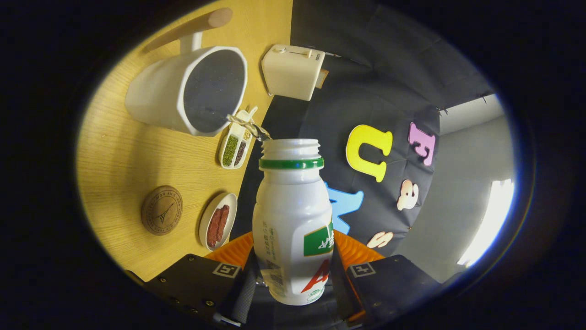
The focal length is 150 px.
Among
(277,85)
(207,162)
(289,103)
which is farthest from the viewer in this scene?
(289,103)

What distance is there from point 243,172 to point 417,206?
3.894 feet

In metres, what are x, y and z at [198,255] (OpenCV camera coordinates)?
(-0.259, 0.256, 0.272)

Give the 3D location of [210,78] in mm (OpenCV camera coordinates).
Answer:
(-79, -99, 96)

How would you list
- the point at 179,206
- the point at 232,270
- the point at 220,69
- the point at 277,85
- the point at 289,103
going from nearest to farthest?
the point at 232,270 < the point at 220,69 < the point at 179,206 < the point at 277,85 < the point at 289,103

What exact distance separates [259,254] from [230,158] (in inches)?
12.12

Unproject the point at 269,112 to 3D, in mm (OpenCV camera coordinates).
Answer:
(-133, -330, 689)

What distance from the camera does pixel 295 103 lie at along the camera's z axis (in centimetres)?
69.4

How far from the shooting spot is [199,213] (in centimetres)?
27.0

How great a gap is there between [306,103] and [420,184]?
992mm

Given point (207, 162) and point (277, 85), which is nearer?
point (207, 162)

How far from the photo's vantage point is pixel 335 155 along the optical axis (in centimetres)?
73.5

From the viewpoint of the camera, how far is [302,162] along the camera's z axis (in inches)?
3.18

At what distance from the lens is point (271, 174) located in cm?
8.5

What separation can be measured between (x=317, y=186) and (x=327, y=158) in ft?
2.18

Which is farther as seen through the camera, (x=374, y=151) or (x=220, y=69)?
(x=374, y=151)

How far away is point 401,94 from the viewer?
2.411 feet

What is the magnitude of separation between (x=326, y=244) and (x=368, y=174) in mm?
773

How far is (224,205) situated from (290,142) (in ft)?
1.18

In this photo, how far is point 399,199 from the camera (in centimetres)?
79.8

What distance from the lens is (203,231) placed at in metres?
0.26

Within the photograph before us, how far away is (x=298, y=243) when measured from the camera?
0.258 feet

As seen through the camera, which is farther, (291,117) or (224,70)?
(291,117)
